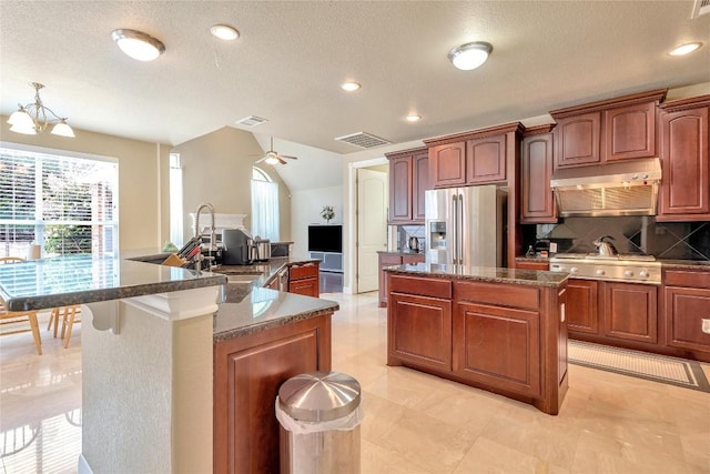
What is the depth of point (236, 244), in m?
3.129
